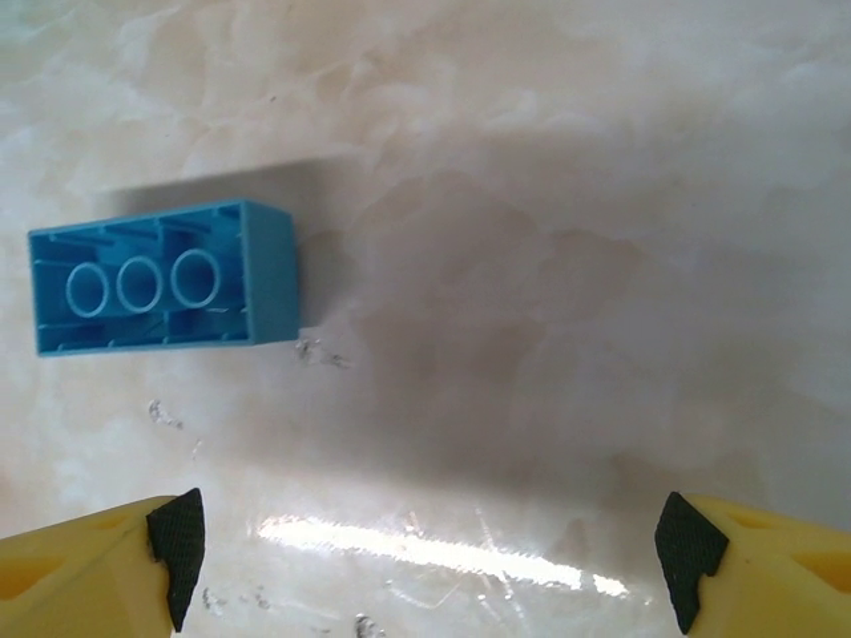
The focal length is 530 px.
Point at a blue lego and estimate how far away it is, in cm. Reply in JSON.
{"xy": [200, 275], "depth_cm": 12.1}
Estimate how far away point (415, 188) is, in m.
0.124
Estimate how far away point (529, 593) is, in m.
0.119
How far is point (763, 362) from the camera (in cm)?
10.4
